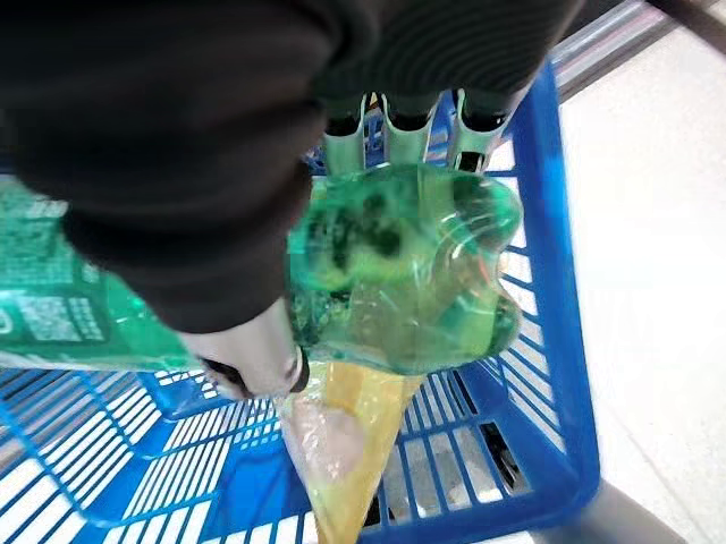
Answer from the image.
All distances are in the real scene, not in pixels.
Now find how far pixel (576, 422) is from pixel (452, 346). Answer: 12.3 centimetres.
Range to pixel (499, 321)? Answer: 11.2 centimetres.
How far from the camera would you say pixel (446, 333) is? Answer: 11.0 centimetres.
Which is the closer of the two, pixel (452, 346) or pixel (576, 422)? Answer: Pixel (452, 346).
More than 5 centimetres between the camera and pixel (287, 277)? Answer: Yes.
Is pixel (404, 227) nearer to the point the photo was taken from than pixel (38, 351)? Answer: Yes.
